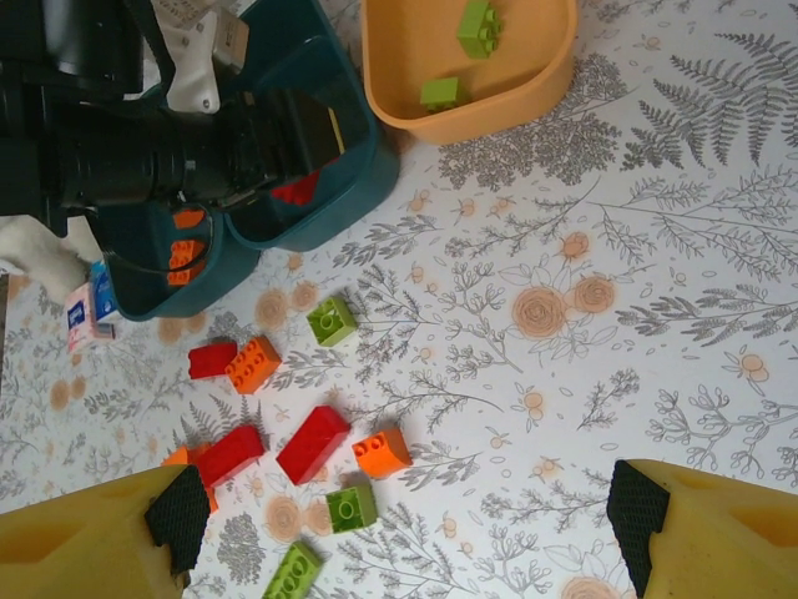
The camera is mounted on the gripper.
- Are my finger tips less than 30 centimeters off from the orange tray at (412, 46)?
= No
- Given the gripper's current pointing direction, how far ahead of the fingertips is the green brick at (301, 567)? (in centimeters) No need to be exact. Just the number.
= 21
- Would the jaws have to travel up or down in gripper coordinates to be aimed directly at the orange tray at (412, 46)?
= up
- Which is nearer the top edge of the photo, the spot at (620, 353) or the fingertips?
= The spot at (620, 353)
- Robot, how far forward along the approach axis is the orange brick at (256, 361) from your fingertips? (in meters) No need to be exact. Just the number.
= 0.32
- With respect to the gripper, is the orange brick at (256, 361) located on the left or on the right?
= left
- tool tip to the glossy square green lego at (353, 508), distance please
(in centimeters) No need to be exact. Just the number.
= 32
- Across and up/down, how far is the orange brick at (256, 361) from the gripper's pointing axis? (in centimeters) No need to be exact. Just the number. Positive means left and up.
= 14, -17
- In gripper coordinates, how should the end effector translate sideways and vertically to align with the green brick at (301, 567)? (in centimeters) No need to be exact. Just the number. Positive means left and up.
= 9, -31
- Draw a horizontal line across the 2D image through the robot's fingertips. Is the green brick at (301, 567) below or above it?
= Below
